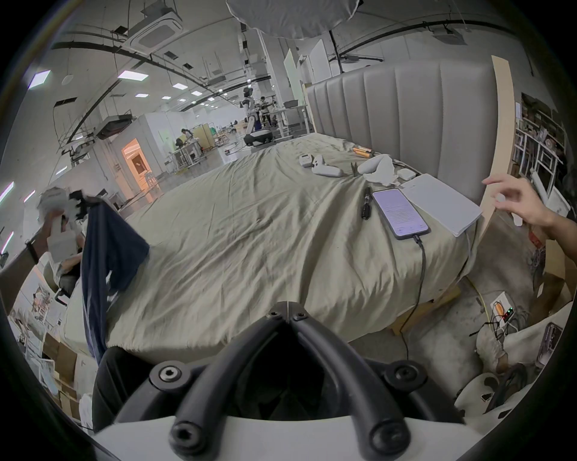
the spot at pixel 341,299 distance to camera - 22.6 centimeters.
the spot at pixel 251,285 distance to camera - 28.0 centimeters.
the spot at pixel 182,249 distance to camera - 41.8 centimeters.
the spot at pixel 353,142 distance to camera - 70.1 centimeters.
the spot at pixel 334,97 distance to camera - 64.8 centimeters.
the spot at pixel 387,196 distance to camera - 36.2 centimeters.
